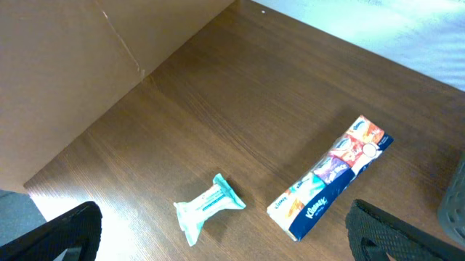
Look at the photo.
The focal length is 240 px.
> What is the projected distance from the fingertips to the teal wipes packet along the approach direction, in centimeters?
26.6
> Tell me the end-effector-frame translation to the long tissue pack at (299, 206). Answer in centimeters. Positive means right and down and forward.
[11.4, 22.2, 23.4]
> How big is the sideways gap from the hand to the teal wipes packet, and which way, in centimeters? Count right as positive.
-2.6
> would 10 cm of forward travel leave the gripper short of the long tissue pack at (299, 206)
yes
